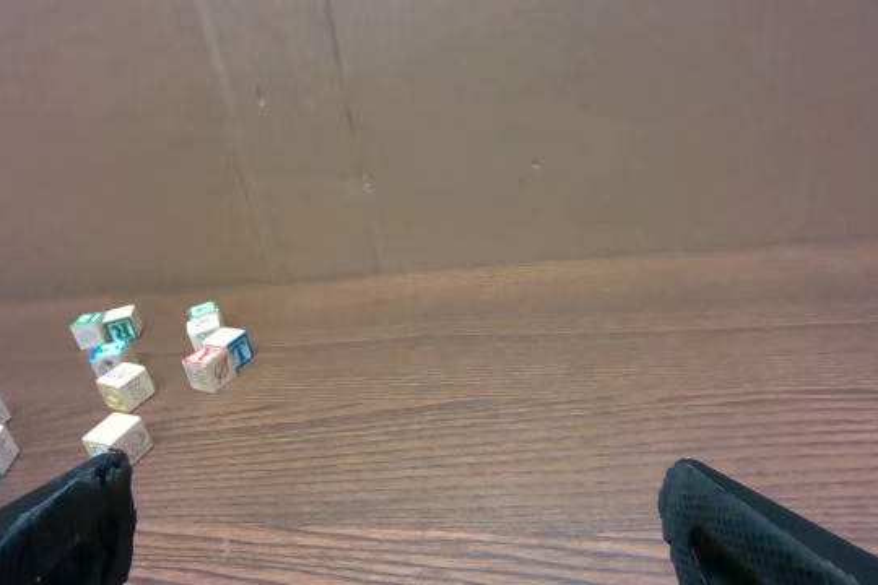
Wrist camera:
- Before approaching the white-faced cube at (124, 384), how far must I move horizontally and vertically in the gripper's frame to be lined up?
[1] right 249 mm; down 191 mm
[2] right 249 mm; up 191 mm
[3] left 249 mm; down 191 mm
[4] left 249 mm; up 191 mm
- [3] left 249 mm; down 191 mm
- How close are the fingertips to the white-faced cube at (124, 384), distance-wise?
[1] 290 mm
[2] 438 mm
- [2] 438 mm
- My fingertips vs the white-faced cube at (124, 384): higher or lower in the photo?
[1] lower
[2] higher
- [1] lower
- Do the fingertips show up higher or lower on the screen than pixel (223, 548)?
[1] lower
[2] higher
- [2] higher
